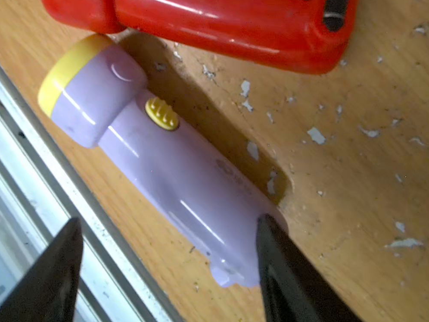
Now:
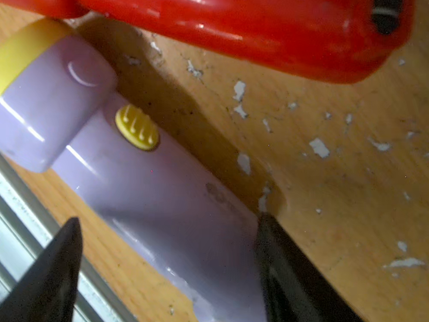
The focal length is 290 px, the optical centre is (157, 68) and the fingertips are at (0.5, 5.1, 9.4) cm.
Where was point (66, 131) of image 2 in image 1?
[109, 114]
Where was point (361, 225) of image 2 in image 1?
[360, 206]
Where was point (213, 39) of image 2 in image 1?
[214, 42]
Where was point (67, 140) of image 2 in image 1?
[109, 121]
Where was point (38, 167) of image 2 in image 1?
[88, 143]
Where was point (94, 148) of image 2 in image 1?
[129, 126]
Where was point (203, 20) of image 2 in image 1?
[205, 28]
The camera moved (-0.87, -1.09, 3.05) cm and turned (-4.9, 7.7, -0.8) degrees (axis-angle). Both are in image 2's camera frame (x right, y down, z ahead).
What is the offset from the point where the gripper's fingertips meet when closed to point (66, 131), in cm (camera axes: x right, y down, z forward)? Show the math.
In image 1: (109, 114)
Lens distortion: small
Corrected for the turn = (109, 114) rotated by (4.9, -7.7, 0.8) degrees = (68, 89)
Parallax in y = 89 − 131 = -42 px
Pixels from centre = 89 − 68 = 21 px
Depth = (focal length × move down − pixels from centre × move ahead) / parallax = (290 × (-1.09) − 21 × 3.05) / (-42) = (-316.1 − 64.05) / (-42) = -380.15 / (-42) = 9.1 cm
Right of the camera ≈ -2.8 cm
Down from the camera ≈ 1.8 cm
From the fingertips = (right, down, depth) − fingertips = (-2.8, 1.8, 9.1) − (0.5, 5.1, 9.4) = (-3.3, -3.3, -0.3) cm
Between the fingers? no
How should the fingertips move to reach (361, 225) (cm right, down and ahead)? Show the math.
In image 1: (360, 206)
Lens distortion: small
Corrected for the turn = (360, 206) rotated by (4.9, -7.7, 0.8) degrees = (299, 170)
Parallax in x = 299 − 361 = -62 px
Pixels from centre = 299 − 157 = 142 px
Depth = (focal length × move right − pixels from centre × move ahead) / parallax = (290 × (-0.87) − 142 × 3.05) / (-62) = (-252.3 − 433.1) / (-62) = -685.4 / (-62) = 11.1 cm
Right of the camera ≈ 7.8 cm
Down from the camera ≈ 5.7 cm
From the fingertips = (right, down, depth) − fingertips = (7.8, 5.7, 11.1) − (0.5, 5.1, 9.4) = (7.3, 0.6, 1.7) cm
Between the fingers? no
